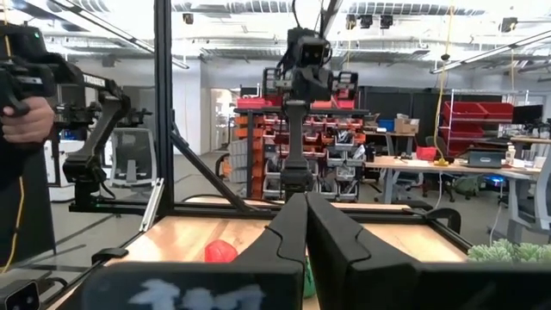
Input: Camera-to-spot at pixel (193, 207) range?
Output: 78 centimetres.
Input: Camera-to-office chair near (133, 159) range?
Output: 300 centimetres.
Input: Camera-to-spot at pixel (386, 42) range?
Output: 442 centimetres.
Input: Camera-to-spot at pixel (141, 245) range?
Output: 58 centimetres.
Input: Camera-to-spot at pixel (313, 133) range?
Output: 228 centimetres.
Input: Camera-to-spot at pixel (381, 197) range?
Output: 302 centimetres.
